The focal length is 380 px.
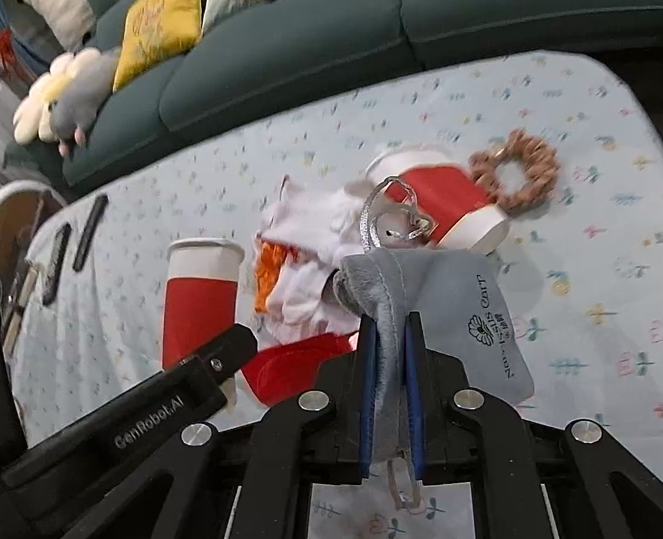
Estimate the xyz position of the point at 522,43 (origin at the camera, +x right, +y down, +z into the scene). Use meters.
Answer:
(0.369, -0.450, 0.590)

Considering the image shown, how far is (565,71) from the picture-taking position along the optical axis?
0.290 meters

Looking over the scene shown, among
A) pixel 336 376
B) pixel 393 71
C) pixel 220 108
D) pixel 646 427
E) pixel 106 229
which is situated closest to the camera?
pixel 336 376

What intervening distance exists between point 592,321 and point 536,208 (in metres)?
0.097

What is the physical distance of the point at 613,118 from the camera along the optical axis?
0.245 metres

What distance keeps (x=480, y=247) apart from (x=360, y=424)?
17.7 centimetres

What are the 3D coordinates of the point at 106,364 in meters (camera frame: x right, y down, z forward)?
(-0.287, 0.123, 0.408)

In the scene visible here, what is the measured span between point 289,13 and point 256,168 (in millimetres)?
595

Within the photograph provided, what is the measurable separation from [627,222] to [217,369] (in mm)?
274

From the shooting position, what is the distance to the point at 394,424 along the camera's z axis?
114 millimetres

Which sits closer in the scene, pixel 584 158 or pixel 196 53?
pixel 584 158

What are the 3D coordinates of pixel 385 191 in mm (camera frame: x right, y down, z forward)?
(34, -50, 238)

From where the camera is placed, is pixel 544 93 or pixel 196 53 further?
pixel 196 53

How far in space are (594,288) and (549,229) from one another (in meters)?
0.056

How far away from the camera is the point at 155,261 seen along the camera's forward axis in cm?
44.5

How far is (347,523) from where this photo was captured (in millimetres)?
217

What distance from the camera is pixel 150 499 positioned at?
5.6cm

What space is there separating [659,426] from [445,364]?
18.7cm

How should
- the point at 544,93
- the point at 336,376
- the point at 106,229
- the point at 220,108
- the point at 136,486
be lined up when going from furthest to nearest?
the point at 220,108, the point at 106,229, the point at 544,93, the point at 336,376, the point at 136,486

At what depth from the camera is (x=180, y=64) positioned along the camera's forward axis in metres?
0.971

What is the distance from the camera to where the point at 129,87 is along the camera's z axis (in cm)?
107.3

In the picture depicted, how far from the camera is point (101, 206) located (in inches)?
23.75

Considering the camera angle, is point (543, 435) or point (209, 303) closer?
point (543, 435)
